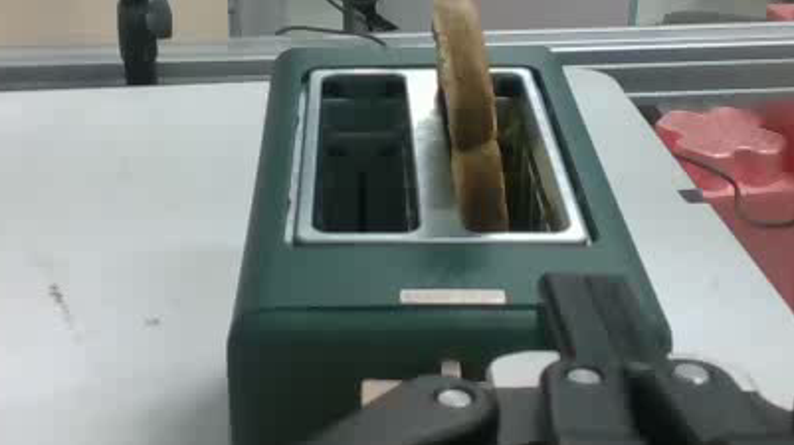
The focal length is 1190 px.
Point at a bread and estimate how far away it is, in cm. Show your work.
Position in the image: (468, 93)
Edge pixels: (446, 119), (493, 112)
Size in pixels = sqrt((493 - 446)**2 + (119 - 112)**2) = 48 px
True size ~ 1.5 cm
Depth = focal length * true size / size in pixels = 1190 * 1.5 / 48 = 37.2 cm
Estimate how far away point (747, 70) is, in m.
1.02
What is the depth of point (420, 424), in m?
0.13
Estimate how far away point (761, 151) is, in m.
1.17
